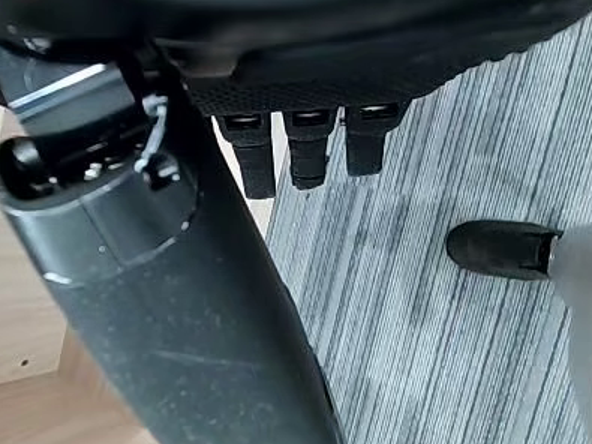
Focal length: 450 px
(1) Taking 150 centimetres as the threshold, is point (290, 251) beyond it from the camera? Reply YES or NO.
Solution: NO
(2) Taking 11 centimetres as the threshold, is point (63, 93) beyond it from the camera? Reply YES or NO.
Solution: NO
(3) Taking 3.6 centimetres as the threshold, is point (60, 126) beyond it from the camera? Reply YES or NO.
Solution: YES
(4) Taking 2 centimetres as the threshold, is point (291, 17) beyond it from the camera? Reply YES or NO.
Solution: YES
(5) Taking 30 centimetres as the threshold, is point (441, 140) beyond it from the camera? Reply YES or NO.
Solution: YES
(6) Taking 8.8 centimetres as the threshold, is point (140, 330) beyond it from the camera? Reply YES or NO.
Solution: NO
